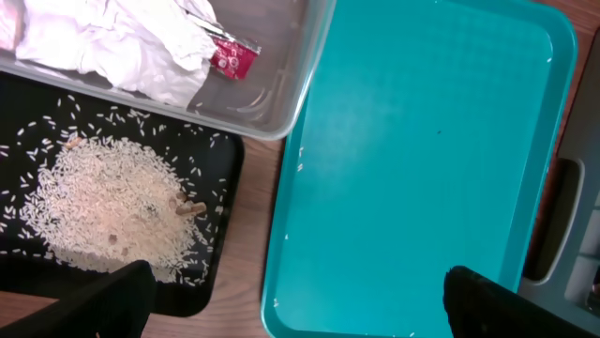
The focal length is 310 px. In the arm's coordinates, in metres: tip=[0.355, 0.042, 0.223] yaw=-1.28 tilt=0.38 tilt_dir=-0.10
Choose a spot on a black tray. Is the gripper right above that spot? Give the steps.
Black tray: at (32, 275)
Going straight down, the gripper lands at: (268, 179)
Gap right in the image: about -0.232 m
Gap up in the image: about -0.092 m
Image right, in the arm's axes = (cos(yaw), sin(yaw)) = (cos(-1.28), sin(-1.28)) = (0.287, -0.958)
Image up, in the arm's axes = (-sin(yaw), cos(yaw)) = (0.958, 0.287)
Move = gap right * image right + gap up * image up = -0.232 * (0.287, -0.958) + (-0.092) * (0.958, 0.287) = (-0.155, 0.196) m
Goal = tip + move = (0.355, 0.042) + (-0.155, 0.196) = (0.200, 0.238) m
Distance to move = sqrt((-0.155)^2 + 0.196^2) = 0.250 m
Lined up (within 0.02 m)? 0.250 >= 0.02, so no
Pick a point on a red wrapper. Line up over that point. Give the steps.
Red wrapper: at (232, 60)
Going straight down, the gripper lands at: (268, 179)
Gap right in the image: about -0.033 m
Gap up in the image: about 0.111 m
Image right, in the arm's axes = (cos(yaw), sin(yaw)) = (cos(-1.28), sin(-1.28)) = (0.287, -0.958)
Image up, in the arm's axes = (-sin(yaw), cos(yaw)) = (0.958, 0.287)
Move = gap right * image right + gap up * image up = -0.033 * (0.287, -0.958) + 0.111 * (0.958, 0.287) = (0.097, 0.063) m
Goal = tip + move = (0.355, 0.042) + (0.097, 0.063) = (0.452, 0.105) m
Distance to move = sqrt(0.097^2 + 0.063^2) = 0.116 m
Lined up before the move (within 0.02 m)? 0.116 >= 0.02, so no
